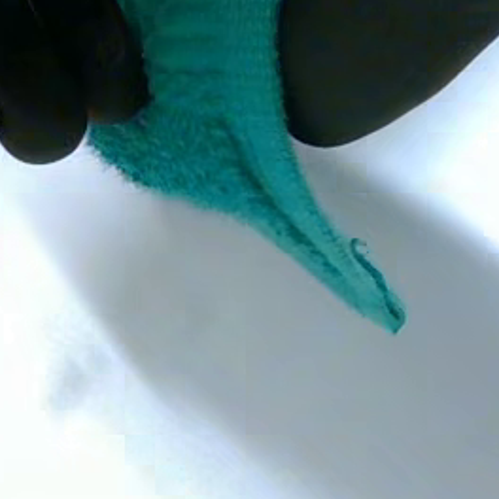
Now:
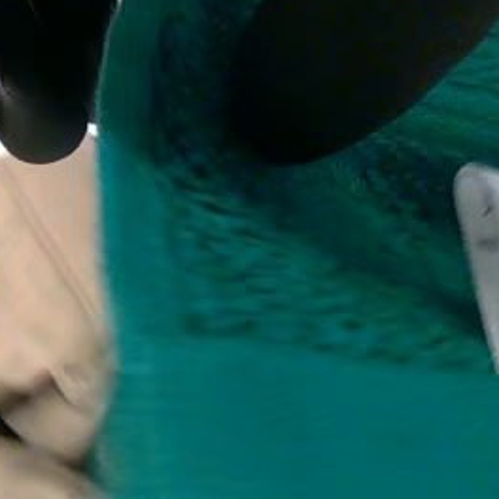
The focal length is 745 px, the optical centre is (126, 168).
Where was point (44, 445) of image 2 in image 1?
out of view
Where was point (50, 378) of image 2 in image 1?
out of view
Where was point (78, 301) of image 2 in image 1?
out of view
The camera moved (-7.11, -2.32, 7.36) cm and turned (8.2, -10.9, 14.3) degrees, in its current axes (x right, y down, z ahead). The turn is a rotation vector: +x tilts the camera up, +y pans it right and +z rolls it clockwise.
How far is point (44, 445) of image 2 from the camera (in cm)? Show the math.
Same point in image 1: out of view, so can't triangulate
Depth ≈ 25.2 cm
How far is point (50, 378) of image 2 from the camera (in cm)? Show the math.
Same point in image 1: out of view, so can't triangulate
Depth ≈ 23.1 cm
